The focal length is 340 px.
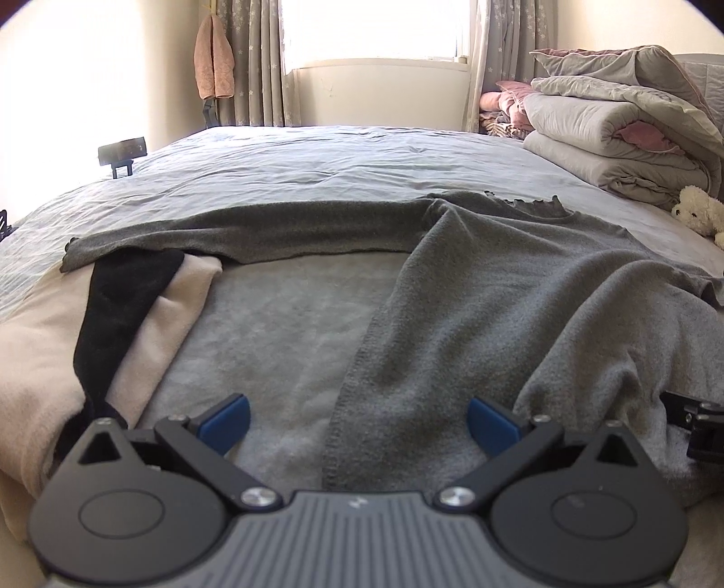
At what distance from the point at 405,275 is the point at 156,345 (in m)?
0.16

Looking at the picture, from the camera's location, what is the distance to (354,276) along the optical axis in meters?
0.24

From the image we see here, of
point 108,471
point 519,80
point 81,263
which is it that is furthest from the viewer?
point 519,80

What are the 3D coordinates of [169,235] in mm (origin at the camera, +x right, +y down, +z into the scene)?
(-149, -66, 234)

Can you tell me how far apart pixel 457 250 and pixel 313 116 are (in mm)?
2545

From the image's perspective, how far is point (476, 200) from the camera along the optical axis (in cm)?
37.3

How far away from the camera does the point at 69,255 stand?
0.660 feet

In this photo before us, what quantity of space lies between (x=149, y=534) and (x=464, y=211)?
0.31m

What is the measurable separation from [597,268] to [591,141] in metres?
0.66

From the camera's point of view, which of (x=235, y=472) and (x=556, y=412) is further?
(x=556, y=412)

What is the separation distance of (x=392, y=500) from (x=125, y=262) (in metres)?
0.24

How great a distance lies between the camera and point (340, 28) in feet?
6.10

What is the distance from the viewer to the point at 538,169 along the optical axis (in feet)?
2.31

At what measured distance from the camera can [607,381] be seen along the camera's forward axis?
0.445 feet

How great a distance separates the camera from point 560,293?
0.20m

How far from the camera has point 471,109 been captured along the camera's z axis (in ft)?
6.35

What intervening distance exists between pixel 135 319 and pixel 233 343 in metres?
0.06

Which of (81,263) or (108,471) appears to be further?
(81,263)

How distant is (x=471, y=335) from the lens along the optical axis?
7.31 inches

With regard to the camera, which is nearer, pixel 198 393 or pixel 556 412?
pixel 556 412

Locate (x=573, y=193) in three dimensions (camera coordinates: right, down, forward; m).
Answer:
(0.417, -0.242, 0.524)

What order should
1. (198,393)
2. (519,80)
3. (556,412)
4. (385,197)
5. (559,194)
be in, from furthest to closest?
1. (519,80)
2. (559,194)
3. (385,197)
4. (198,393)
5. (556,412)

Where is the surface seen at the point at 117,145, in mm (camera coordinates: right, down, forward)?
(-734, -530, 740)
